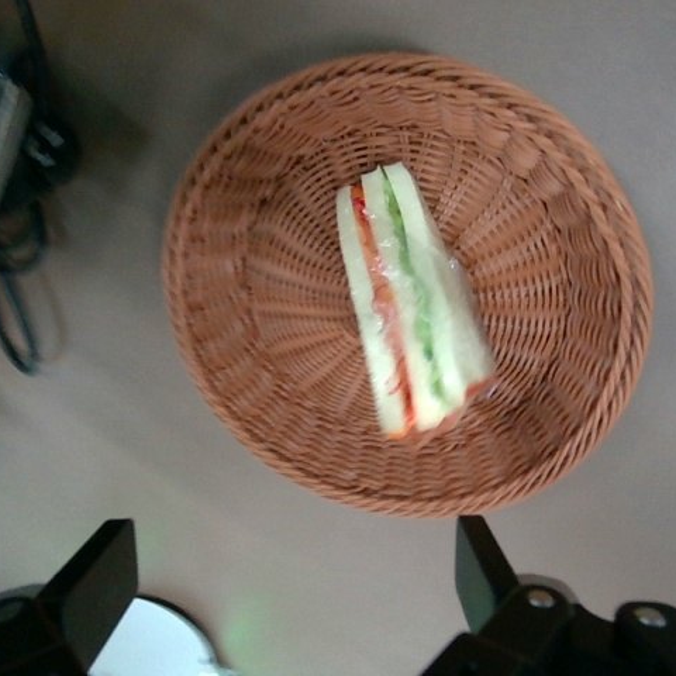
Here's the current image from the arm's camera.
### Compared to 0.63 meters, is the basket wider? Answer yes or no.
No

### Would you say the sandwich is wider than 0.029 meters? Answer yes or no.
Yes

### What is the true 3D distance from the basket at (548, 183) to the sandwich at (409, 303) (m)?
0.104 meters

### Estimate depth: the sandwich. Report lengths in m.
0.275 meters

